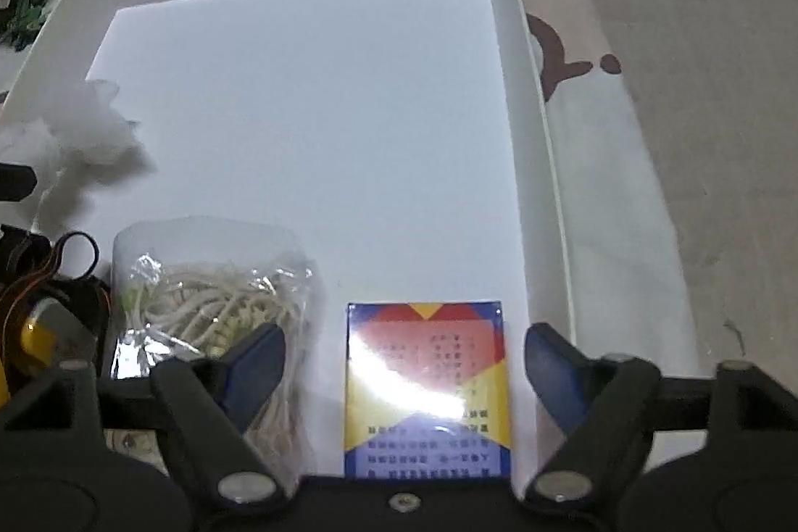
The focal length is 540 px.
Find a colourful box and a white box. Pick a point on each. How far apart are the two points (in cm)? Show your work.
Colourful box: at (427, 407), depth ≈ 18.2 cm
White box: at (335, 80), depth ≈ 28.2 cm
Difference in the image plane ≈ 14.5 cm
Depth difference = 28.2 - 18.2 = 10.0 cm
Distance = sqrt(difference in the image plane^2 + depth difference^2) = sqrt(14.5^2 + 10.0^2) = 17.6 cm
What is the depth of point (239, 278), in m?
0.203
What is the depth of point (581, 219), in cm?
21.5
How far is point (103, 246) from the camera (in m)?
0.236
